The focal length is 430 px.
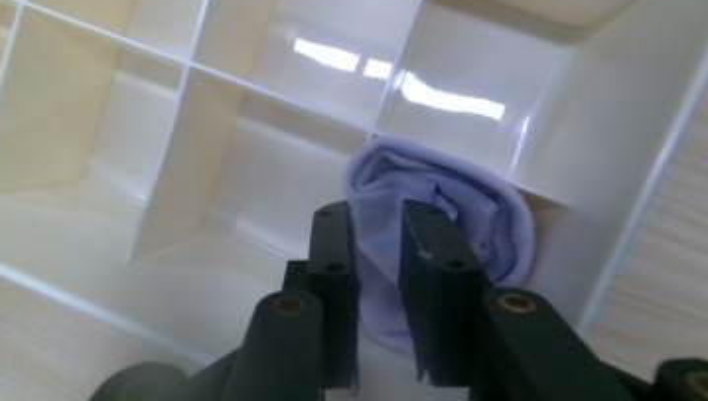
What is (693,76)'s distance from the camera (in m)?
0.086

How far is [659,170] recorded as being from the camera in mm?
87

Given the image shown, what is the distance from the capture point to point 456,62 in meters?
0.163

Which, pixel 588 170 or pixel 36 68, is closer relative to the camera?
pixel 588 170

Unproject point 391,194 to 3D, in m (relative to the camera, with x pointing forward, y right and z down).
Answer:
(0.115, 0.010, -0.002)

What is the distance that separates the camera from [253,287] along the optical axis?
149 millimetres

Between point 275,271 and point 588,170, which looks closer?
point 588,170

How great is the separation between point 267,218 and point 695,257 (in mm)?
162

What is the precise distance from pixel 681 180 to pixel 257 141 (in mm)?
159

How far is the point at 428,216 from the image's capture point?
3.73 inches

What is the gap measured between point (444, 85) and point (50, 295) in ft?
0.465

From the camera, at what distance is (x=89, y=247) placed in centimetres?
13.0

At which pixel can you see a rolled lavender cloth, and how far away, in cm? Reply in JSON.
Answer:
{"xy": [497, 220], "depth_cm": 10.3}

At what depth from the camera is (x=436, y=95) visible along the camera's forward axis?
164 millimetres

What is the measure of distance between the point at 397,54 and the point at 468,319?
0.381 ft

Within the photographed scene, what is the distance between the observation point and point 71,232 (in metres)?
0.135

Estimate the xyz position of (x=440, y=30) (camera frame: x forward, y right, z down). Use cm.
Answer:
(16.2, 3.2, -6.3)

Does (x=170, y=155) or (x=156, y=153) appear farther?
(x=156, y=153)
